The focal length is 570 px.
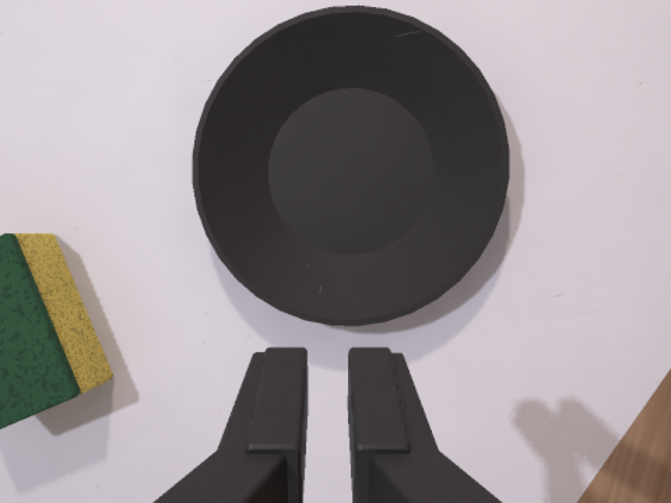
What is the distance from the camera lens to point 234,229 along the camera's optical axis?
0.274m

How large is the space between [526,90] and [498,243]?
7.4 centimetres

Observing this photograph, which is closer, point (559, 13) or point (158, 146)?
point (559, 13)

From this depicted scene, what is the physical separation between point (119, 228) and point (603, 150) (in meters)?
0.246

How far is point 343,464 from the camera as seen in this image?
28.9 cm

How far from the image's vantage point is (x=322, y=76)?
276 mm

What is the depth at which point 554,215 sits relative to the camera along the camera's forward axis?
27.2 centimetres

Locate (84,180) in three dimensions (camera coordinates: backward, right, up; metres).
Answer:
(-0.301, -0.134, 0.038)

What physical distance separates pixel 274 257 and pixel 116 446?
0.452 ft

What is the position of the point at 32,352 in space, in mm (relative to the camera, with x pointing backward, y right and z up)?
(-268, -144, -48)

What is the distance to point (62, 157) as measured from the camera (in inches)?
11.92

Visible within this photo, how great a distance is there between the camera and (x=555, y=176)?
10.67 inches

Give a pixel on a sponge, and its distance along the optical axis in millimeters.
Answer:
(14, 329), 269 millimeters

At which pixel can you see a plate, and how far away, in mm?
(350, 165), 279 mm

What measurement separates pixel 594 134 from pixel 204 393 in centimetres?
23.2

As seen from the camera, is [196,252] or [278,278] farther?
[196,252]

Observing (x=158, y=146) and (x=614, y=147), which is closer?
(x=614, y=147)

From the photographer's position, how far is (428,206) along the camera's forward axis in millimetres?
274

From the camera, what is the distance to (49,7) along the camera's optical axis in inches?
11.84
